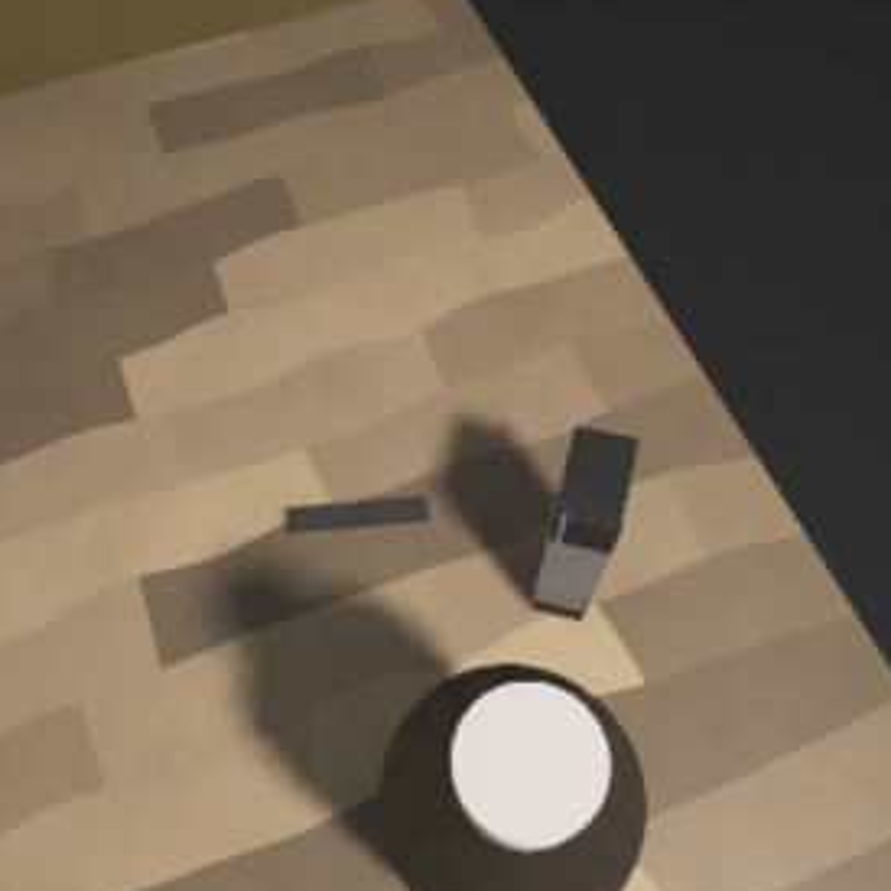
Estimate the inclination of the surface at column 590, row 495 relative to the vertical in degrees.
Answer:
Approximately 90 deg.
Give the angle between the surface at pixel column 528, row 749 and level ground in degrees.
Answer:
Approximately 0 deg.
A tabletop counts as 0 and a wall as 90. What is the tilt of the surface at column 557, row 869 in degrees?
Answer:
Approximately 61 deg.
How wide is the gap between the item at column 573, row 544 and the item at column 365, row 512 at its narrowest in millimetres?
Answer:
Approximately 51 millimeters.
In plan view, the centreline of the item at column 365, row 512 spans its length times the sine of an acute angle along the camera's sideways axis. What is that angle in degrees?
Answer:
Approximately 85 deg.
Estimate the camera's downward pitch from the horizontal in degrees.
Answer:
Approximately 61 deg.
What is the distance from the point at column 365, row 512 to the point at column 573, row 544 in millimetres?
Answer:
Approximately 117 millimeters.
